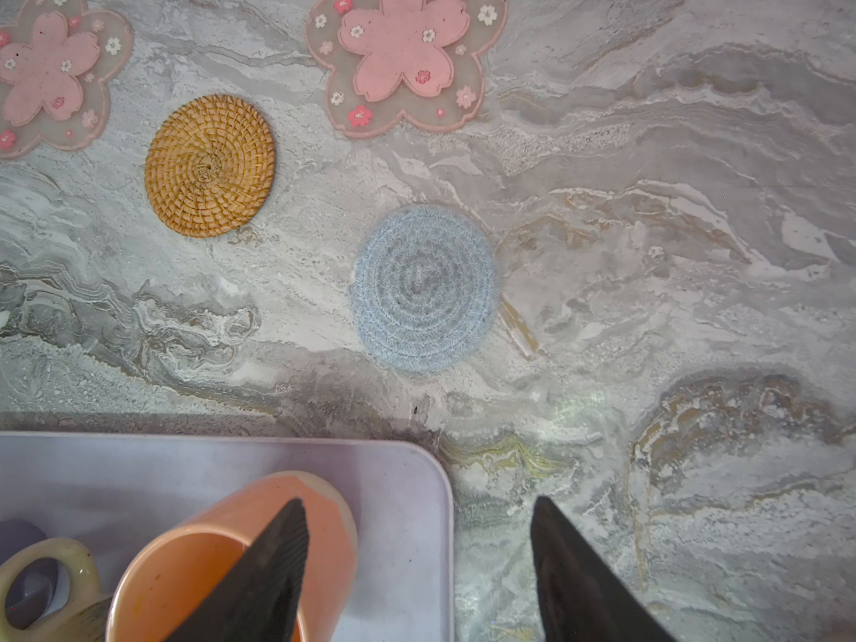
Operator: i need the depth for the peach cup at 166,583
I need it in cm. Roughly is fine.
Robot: 18 cm
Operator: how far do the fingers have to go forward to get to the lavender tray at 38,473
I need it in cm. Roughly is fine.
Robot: 12 cm
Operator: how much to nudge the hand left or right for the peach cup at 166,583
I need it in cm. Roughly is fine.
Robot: left 12 cm
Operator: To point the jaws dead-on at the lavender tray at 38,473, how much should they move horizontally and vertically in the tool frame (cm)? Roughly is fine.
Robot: left 28 cm, down 13 cm
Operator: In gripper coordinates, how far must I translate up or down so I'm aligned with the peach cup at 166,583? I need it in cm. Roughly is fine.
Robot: down 10 cm
